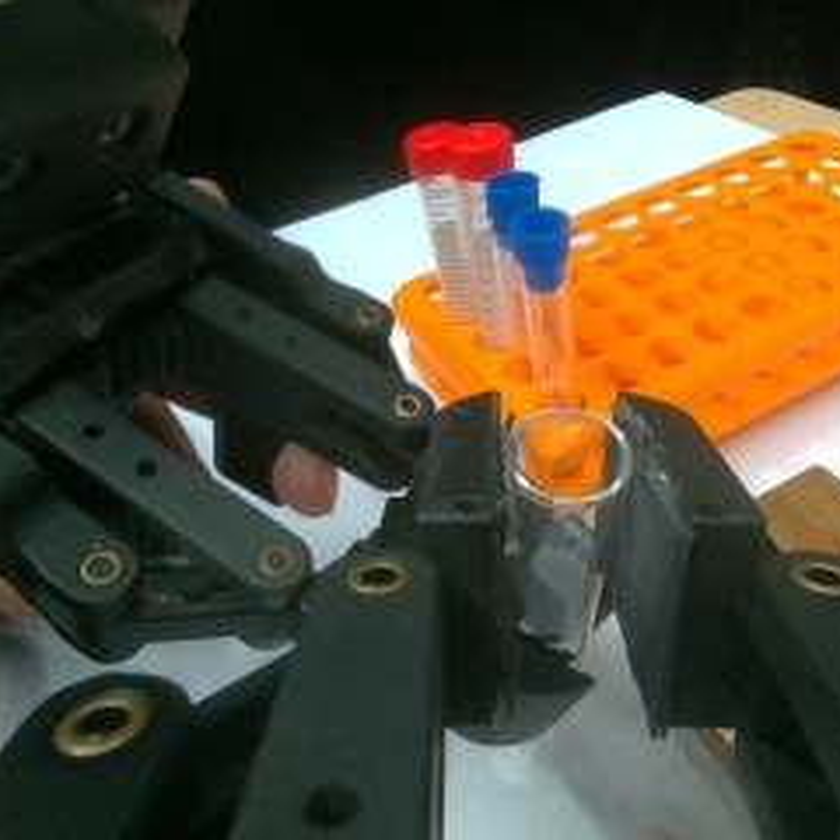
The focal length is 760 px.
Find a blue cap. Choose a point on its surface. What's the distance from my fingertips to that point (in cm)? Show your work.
Where the fingertips would meet: pixel (542, 463), depth ≈ 11.2 cm
Blue cap: pixel (540, 225), depth ≈ 21.0 cm
Ahead = object depth − fingertip depth = 21.0 − 11.2 = 9.8 cm
Right of the fingertips ≈ 0.7 cm
Down from the fingertips ≈ -6.0 cm
Straight-line distance = √(ahead² + right² + down²) = √(9.8² + 0.7² + (-6.0)²) = 11.5 cm
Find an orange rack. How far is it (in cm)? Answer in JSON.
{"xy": [789, 260], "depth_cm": 30.2}
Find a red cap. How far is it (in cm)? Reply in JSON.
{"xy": [428, 141], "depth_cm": 24.6}
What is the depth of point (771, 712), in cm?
7.0
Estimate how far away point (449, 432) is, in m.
0.095
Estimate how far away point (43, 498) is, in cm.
10.5
